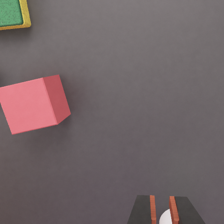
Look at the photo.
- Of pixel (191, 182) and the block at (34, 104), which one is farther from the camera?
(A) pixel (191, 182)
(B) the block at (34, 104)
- A
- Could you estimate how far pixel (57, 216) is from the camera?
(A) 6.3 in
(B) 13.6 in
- B
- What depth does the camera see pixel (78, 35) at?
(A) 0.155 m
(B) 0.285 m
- B
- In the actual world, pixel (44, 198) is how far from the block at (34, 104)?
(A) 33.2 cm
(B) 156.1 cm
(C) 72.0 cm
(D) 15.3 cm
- D
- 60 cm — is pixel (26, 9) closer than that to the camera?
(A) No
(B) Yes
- B
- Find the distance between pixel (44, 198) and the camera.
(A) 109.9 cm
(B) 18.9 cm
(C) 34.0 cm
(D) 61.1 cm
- C
